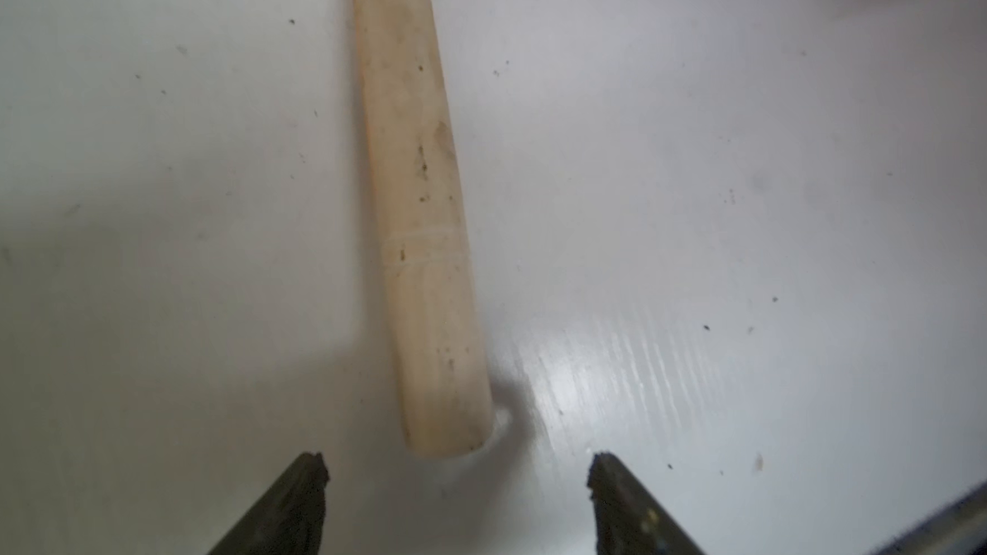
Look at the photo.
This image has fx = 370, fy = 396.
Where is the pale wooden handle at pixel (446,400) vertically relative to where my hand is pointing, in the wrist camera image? up 21 mm
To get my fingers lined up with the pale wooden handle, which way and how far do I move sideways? left 3 mm
